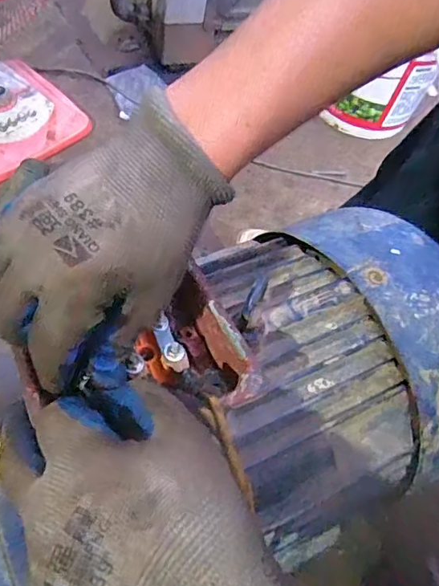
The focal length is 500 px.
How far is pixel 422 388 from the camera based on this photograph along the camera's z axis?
370 mm

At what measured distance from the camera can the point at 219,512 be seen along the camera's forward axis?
0.645ft

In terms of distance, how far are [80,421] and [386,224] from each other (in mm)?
319

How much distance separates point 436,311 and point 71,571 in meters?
0.303

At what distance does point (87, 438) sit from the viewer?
0.196 meters

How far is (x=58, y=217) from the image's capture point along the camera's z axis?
207 millimetres

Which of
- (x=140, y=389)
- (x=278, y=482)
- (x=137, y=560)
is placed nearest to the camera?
(x=137, y=560)

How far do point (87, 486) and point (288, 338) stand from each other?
8.21 inches

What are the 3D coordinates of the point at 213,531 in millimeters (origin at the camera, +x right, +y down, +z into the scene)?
(-3, 88, 192)

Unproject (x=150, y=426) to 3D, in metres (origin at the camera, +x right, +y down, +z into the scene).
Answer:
(-0.031, 0.058, 0.218)

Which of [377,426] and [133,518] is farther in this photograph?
[377,426]

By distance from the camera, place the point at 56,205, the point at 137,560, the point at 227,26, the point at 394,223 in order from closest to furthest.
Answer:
the point at 137,560, the point at 56,205, the point at 394,223, the point at 227,26

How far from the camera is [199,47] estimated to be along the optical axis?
3.695ft

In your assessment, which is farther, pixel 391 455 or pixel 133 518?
pixel 391 455

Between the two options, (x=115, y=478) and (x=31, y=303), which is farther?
(x=31, y=303)

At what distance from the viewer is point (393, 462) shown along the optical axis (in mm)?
378

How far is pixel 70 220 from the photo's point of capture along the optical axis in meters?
0.207

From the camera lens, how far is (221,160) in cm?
23.6

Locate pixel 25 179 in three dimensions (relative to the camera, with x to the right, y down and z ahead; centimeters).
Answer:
(-28.5, -16.7, 68.8)

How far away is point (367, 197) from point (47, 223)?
1.699ft

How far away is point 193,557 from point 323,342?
0.215m

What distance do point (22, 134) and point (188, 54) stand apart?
0.546 metres

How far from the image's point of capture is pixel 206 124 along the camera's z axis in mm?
233
